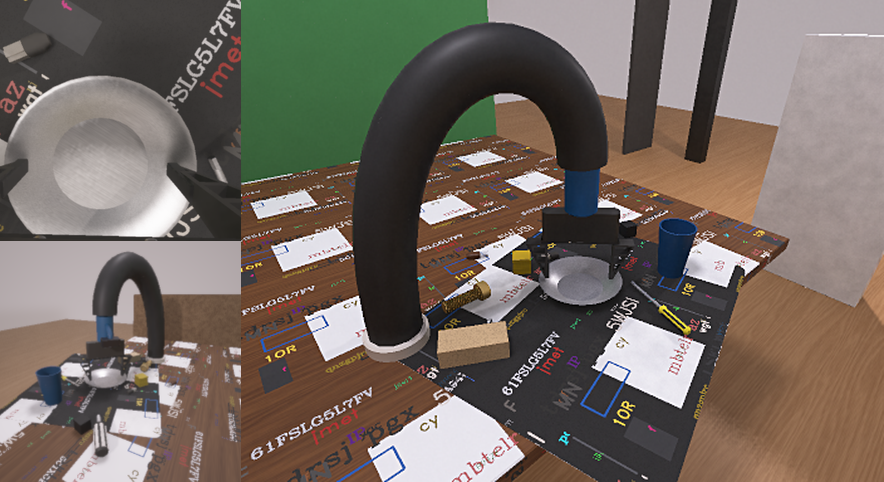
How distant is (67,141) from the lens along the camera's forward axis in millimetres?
140

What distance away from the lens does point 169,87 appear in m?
0.15

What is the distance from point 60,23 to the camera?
131mm

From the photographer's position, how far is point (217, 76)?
154 mm

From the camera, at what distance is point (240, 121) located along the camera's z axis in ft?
0.53

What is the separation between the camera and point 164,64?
0.15 m

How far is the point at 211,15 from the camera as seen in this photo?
14.6 cm

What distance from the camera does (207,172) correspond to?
0.17 meters
